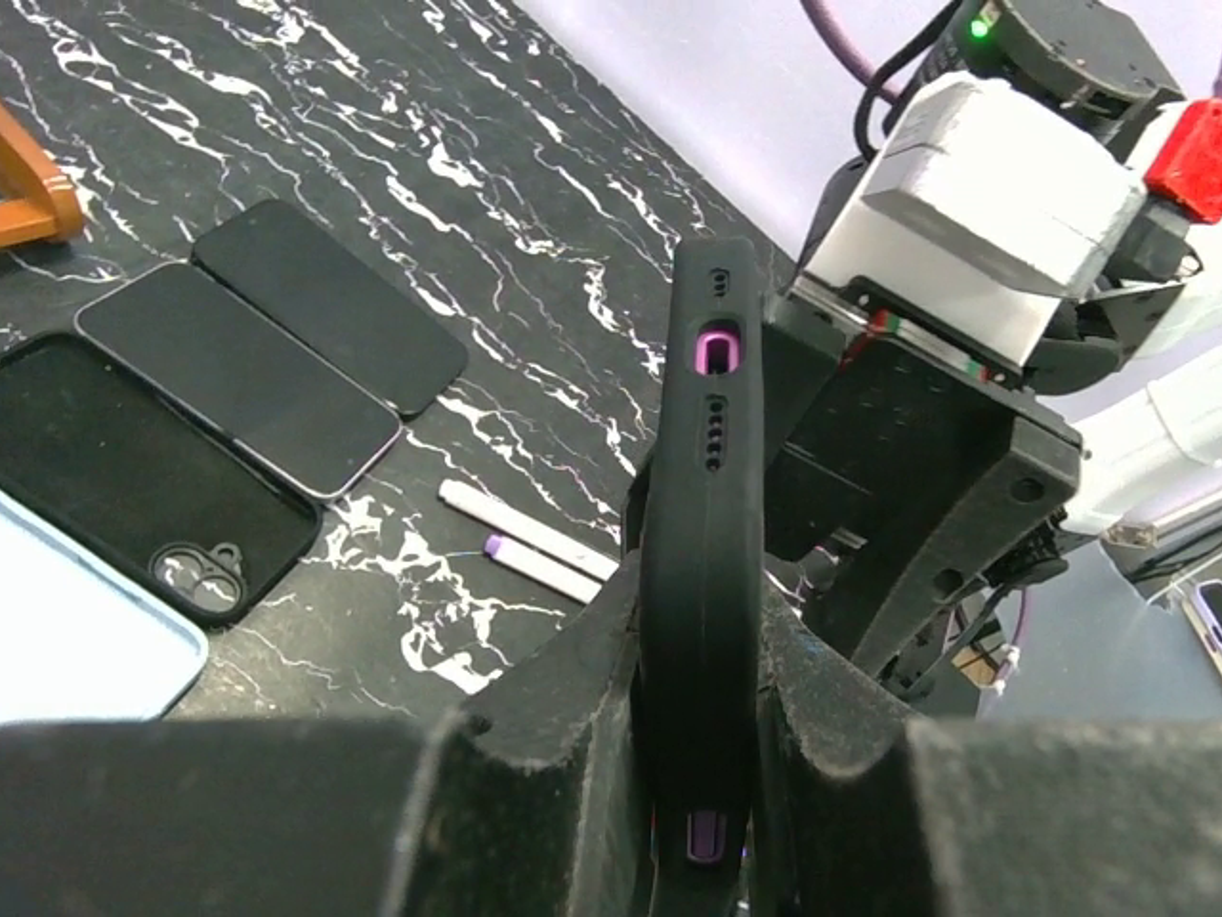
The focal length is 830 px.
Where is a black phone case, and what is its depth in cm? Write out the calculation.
Position in the image: (46, 419)
Endpoints: (73, 537), (167, 399)
Apparent span = √((167 - 73)² + (537 - 399)²) = 167 px
Real span ≈ 7.8 cm
Distance = focal length × real span / apparent span = 830 × 7.8 / 167 = 38.8 cm
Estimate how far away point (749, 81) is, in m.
0.75
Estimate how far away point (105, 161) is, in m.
0.44
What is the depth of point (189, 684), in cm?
34.0
